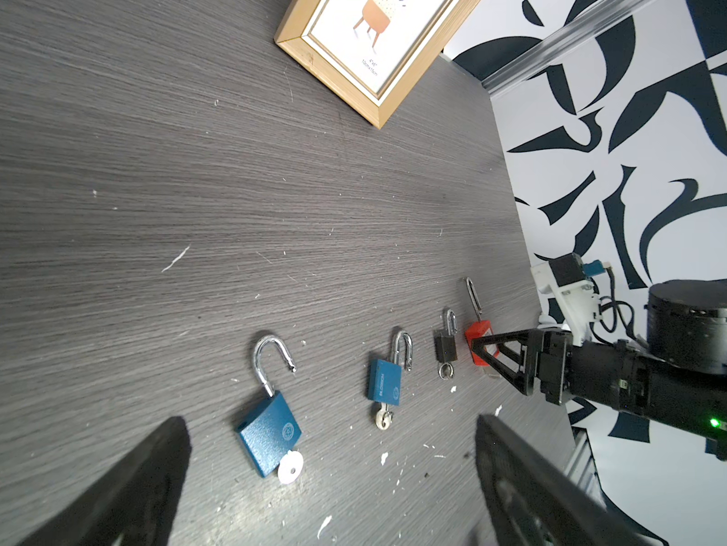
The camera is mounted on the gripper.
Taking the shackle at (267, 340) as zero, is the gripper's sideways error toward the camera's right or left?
right
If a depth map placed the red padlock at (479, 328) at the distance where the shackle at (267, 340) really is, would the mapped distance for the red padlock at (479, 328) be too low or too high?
too low
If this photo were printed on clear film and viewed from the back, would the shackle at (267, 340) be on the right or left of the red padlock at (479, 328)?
right
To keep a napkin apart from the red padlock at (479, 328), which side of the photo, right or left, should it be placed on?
left
